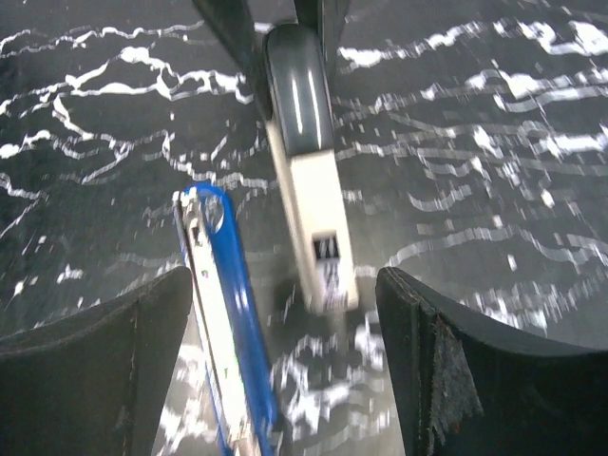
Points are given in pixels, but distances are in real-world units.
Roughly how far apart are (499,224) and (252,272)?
159mm

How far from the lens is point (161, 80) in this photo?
262 mm

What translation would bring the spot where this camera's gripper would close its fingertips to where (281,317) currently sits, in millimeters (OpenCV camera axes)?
(-6, 36, 82)

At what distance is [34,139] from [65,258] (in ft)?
0.29

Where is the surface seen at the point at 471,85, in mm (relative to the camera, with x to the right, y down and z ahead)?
(114, -99, 252)

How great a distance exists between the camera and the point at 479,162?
0.24 meters

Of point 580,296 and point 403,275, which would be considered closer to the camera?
point 403,275

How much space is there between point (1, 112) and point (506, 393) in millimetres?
340

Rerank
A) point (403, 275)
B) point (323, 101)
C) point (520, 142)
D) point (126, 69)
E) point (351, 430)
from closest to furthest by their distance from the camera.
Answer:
point (403, 275), point (323, 101), point (351, 430), point (520, 142), point (126, 69)

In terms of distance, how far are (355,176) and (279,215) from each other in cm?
5.6

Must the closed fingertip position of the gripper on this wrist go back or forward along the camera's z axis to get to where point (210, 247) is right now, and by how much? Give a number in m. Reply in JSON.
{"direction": "forward", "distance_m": 0.067}

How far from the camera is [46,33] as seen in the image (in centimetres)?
27.3

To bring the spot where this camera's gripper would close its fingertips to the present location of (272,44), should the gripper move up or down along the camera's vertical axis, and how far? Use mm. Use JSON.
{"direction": "up", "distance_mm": 102}

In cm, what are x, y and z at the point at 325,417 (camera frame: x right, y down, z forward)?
(1.2, 11.0, 22.0)

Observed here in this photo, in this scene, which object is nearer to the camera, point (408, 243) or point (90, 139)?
point (408, 243)

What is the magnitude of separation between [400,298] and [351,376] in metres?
0.13

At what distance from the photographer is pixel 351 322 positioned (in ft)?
0.75

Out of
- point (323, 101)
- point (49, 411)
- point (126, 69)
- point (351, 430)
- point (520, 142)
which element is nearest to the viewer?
point (49, 411)

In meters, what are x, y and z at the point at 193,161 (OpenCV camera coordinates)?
(-0.075, -0.047, 0.251)

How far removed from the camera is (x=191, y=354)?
0.23 m

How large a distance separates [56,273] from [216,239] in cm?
11.1

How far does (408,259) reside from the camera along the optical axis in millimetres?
234

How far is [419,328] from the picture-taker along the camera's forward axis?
9.9 centimetres

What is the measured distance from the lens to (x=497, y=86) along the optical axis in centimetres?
25.2

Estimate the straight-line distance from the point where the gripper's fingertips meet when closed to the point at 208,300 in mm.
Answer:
77

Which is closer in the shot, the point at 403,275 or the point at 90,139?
the point at 403,275

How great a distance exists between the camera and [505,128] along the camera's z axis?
0.808 ft
